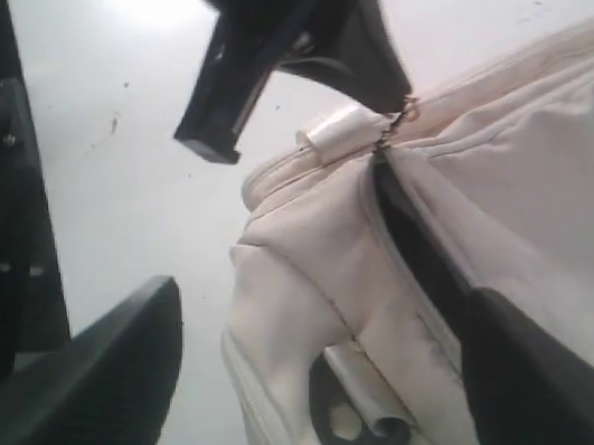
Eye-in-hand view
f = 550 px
How big is the sideways gap from the hand to the bag @ (527, 185), and which way? Answer in centimetres. Round it. Reply in plain English.
12cm right to line up with the bag @ (527, 185).
How far does the hand need to go straight ahead to be even with the bag @ (527, 185)? Answer in centimetres. Round it. Reply in plain English.
Estimated 19cm.
